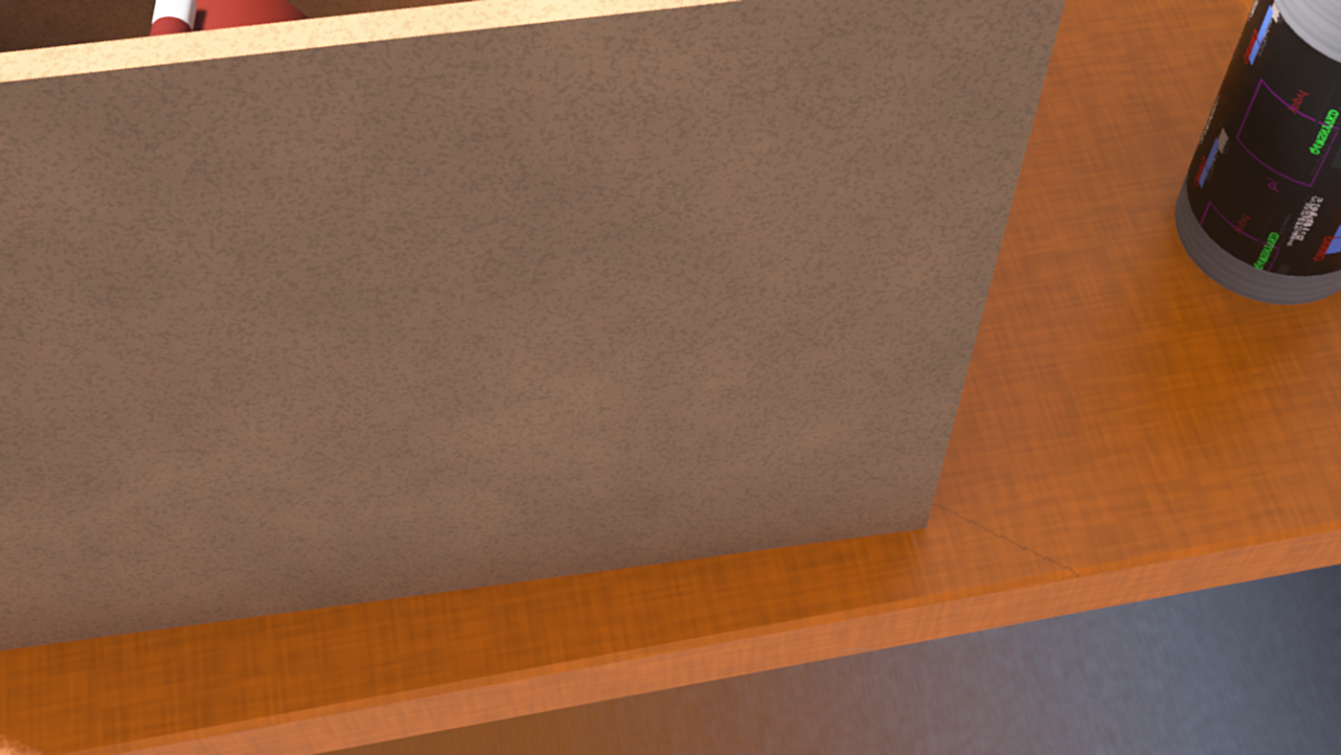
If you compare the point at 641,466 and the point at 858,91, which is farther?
the point at 641,466

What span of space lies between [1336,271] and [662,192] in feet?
0.863

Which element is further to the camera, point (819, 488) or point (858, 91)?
point (819, 488)

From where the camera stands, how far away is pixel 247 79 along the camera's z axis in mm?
306

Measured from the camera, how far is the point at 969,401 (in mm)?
520

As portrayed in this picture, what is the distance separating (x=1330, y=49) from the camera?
17.70 inches

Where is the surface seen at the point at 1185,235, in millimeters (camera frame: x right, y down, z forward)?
(156, -43, 545)

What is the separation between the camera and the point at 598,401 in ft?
1.361

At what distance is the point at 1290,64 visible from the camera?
46.3 centimetres

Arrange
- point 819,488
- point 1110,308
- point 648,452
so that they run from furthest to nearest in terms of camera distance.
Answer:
point 1110,308, point 819,488, point 648,452

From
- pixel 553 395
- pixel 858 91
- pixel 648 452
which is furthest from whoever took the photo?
pixel 648 452

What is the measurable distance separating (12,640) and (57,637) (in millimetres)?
11

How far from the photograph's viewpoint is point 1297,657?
46.02 inches

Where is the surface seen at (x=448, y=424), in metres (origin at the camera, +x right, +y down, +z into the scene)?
(-0.051, 0.011, 0.414)

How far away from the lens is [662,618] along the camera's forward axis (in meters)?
0.486

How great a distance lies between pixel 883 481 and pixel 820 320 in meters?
0.086

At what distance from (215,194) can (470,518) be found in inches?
5.77

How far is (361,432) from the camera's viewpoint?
0.411 meters

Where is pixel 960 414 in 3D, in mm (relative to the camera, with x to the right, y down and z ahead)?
(83, 11, 518)

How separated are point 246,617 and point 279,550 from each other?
40mm

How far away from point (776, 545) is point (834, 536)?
16 millimetres

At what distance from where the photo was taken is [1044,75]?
13.22 inches

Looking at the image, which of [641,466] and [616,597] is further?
[616,597]
